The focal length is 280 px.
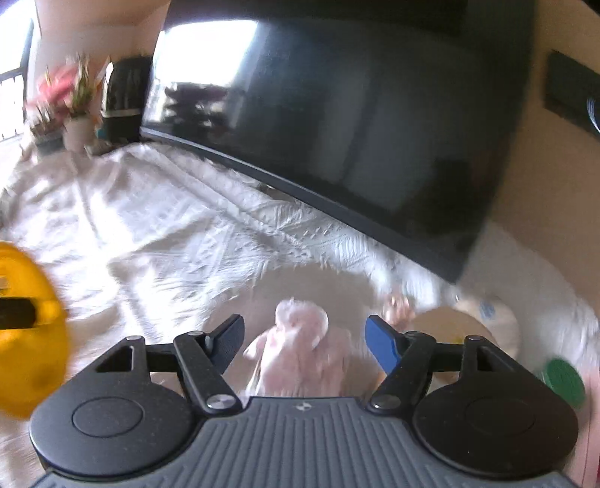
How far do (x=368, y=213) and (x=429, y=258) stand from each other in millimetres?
81

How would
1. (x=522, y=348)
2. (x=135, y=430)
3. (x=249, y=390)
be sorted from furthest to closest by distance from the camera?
(x=522, y=348) > (x=249, y=390) > (x=135, y=430)

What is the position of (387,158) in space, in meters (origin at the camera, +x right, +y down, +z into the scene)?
(0.090, -0.096, 0.261)

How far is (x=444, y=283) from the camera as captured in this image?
11.62 inches

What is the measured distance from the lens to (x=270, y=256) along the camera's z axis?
0.299 metres

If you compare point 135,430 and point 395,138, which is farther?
point 395,138

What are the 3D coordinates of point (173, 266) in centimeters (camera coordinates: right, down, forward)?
(-13.2, 1.4, 27.4)

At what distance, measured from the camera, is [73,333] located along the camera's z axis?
20.1cm

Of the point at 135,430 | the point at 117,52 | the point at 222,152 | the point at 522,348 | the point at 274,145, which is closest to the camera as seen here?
the point at 135,430

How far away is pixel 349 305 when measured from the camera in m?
0.308

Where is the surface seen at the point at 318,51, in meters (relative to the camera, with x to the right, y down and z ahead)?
(0.023, -0.242, 0.272)

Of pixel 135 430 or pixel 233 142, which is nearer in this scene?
pixel 135 430

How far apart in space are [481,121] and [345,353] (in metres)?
0.237

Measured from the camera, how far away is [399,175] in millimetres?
258

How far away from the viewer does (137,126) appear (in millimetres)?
600

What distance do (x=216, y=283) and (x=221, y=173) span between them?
0.246m

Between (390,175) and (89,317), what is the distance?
34.1 centimetres

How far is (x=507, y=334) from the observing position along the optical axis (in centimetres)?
22.7

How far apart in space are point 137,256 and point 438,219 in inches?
12.62

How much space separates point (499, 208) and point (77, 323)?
51.1cm

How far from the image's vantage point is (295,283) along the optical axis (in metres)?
0.289

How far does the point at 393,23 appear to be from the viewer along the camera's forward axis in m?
0.208

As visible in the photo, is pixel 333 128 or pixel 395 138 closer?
pixel 395 138
